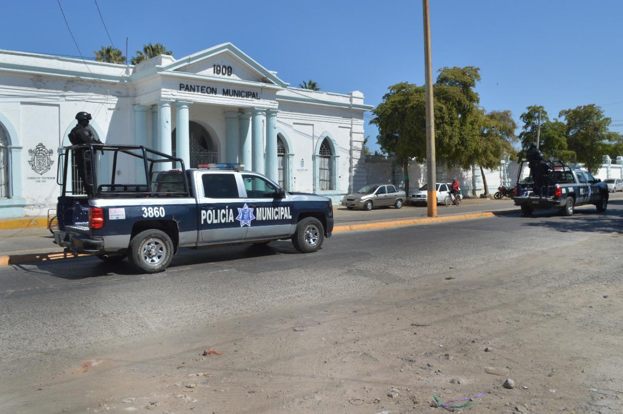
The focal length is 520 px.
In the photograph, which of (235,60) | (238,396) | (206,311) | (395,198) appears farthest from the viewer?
(395,198)

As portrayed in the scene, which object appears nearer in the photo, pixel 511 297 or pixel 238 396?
pixel 238 396

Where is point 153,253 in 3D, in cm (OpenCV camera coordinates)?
(-271, 79, 885)

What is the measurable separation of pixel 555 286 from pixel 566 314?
1.65m

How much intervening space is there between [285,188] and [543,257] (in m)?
18.2

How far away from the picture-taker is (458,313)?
6285mm

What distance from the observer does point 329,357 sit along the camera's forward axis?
15.8 feet

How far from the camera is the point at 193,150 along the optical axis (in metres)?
24.8

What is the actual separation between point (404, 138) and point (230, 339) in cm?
2623

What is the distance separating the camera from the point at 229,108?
24469 millimetres

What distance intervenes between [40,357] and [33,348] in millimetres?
294

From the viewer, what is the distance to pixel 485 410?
3.73m

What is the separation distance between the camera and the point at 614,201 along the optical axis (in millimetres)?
29609

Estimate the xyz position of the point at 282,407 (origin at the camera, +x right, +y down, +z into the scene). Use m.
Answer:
(-0.22, 1.47, 3.79)

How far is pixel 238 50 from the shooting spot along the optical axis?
2250 centimetres

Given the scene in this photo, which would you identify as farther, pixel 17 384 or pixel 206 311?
pixel 206 311

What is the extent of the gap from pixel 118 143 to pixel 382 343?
761 inches

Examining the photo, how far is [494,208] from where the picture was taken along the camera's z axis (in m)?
25.2

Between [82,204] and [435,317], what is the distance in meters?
6.24

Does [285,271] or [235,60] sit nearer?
[285,271]

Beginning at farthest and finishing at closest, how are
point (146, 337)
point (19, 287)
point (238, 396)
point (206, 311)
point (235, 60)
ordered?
point (235, 60) → point (19, 287) → point (206, 311) → point (146, 337) → point (238, 396)

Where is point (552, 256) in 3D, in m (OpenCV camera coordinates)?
(4.83, 0.99, 10.38)

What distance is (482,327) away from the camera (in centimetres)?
575
